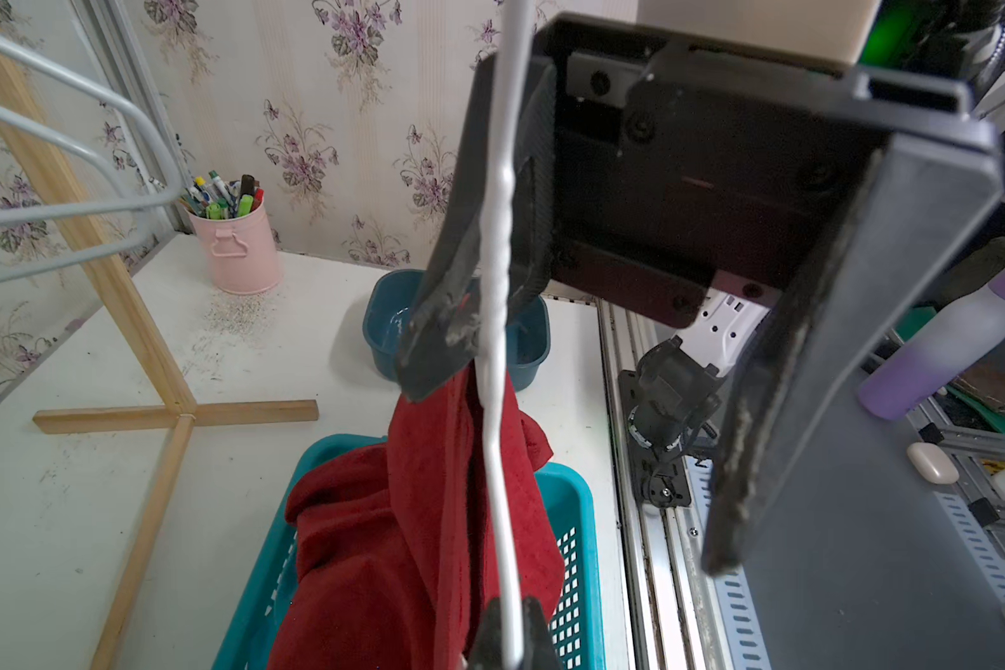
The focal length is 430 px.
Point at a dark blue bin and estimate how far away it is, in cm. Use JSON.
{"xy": [385, 319], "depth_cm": 61.0}
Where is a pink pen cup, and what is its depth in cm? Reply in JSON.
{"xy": [237, 242], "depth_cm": 57.3}
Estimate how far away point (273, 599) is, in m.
0.315
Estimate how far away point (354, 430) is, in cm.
51.9
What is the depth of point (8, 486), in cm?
42.0
